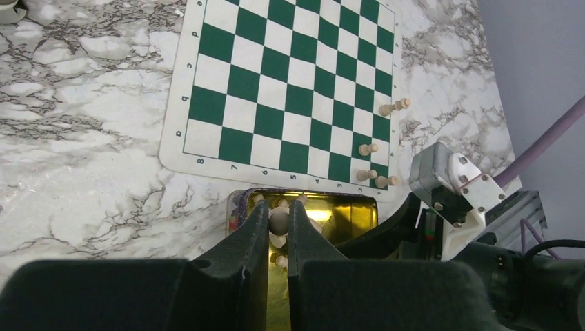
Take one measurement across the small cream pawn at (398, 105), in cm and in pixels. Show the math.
Physical size ≈ 4.9 cm
Edge pixels: (379, 112), (411, 101)
Apparent size = √((411 - 379)² + (112 - 101)²) = 34 px
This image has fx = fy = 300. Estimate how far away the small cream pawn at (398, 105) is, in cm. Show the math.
Distance from the camera = focal length · physical size / apparent size = 300 · 4.9 / 34 = 43.2 cm
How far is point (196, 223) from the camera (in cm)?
30.6
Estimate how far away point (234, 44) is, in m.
0.344
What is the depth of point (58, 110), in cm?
25.7
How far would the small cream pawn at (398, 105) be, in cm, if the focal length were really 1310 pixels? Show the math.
Distance from the camera = focal length · physical size / apparent size = 1310 · 4.9 / 34 = 188.8 cm
